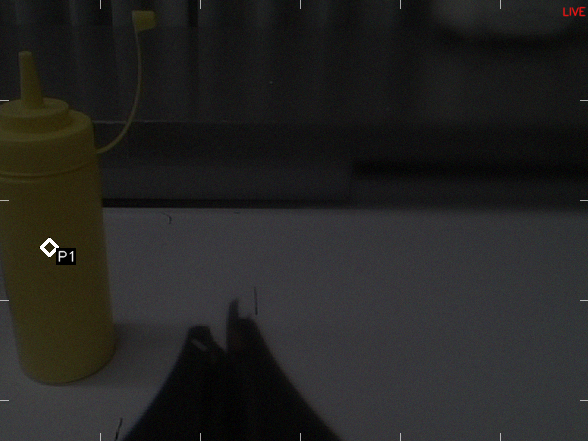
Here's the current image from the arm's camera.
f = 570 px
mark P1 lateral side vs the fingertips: left
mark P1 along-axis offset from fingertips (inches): 7.7
